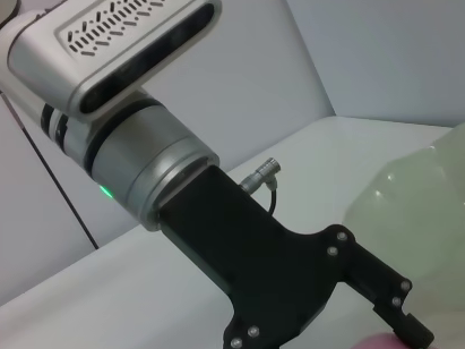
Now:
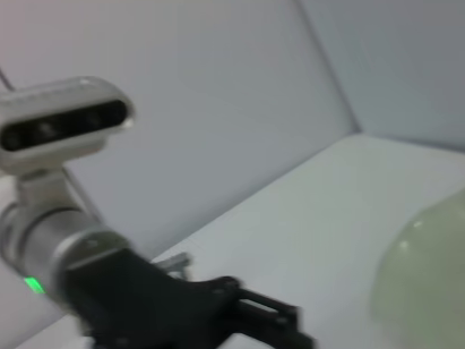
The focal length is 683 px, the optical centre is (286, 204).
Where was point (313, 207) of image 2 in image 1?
[286, 182]
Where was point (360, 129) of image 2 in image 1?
[332, 113]
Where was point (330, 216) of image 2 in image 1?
[303, 188]
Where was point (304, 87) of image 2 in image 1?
[277, 69]
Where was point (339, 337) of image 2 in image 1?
hidden
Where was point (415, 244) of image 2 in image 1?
[388, 193]
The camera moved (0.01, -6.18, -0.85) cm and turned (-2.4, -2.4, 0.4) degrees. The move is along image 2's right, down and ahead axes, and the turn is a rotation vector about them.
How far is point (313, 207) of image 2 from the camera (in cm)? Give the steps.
In image 1: (286, 182)
Lens distortion: small
Corrected for the turn = (286, 182) rotated by (2.4, 2.4, -0.4) degrees = (314, 153)
Disparity in y = 153 − 207 = -54 px
Pixels from centre = 153 − 204 = -51 px
Depth = (focal length × move down − pixels from centre × move ahead) ÷ disparity = (683 × (-6.18) − (-51) × (-0.85)) ÷ (-54) = (-4220.94 − 43.35) ÷ (-54) = -4264.29 ÷ (-54) = 79.0 cm
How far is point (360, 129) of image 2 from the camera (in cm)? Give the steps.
In image 1: (332, 113)
Lens distortion: small
Corrected for the turn = (332, 113) rotated by (2.4, 2.4, -0.4) degrees = (360, 83)
Disparity in y = 83 − 129 = -46 px
Pixels from centre = 83 − 204 = -121 px
Depth = (focal length × move down − pixels from centre × move ahead) ÷ disparity = (683 × (-6.18) − (-121) × (-0.85)) ÷ (-46) = (-4220.94 − 102.85) ÷ (-46) = -4323.79 ÷ (-46) = 94.0 cm
